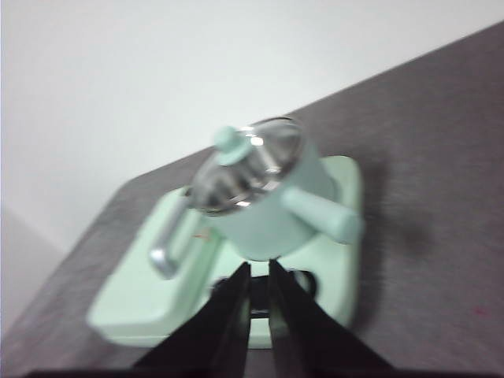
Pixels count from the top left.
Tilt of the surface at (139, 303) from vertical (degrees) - 87 degrees
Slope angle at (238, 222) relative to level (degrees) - 89 degrees
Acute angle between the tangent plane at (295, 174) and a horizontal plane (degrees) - 85 degrees
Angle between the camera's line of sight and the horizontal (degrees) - 29 degrees
